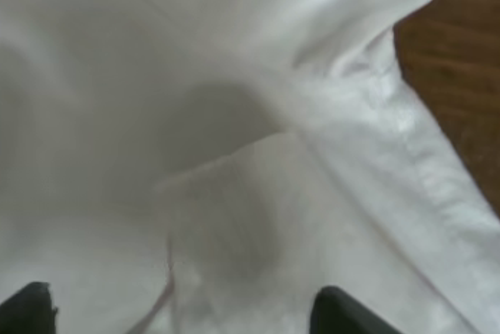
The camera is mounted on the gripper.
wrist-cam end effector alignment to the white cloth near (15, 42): Left by 5.7 centimeters / up by 3.4 centimeters
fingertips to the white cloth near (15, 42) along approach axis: 8.6 centimeters
